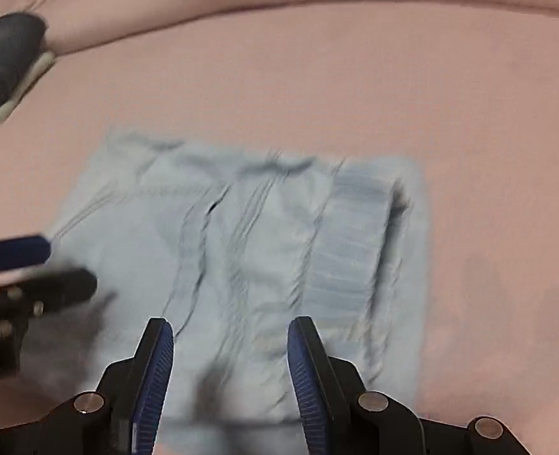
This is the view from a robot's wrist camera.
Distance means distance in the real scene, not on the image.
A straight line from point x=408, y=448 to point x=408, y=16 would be 18.1 inches long.
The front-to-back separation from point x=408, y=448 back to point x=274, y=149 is 8.7 inches.
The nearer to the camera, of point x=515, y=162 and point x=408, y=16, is point x=515, y=162.
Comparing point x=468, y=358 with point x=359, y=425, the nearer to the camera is point x=359, y=425.
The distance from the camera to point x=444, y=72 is 12.5 inches.
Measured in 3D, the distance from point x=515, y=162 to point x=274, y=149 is 6.8 inches.
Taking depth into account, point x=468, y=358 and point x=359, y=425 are 4.6 inches apart.
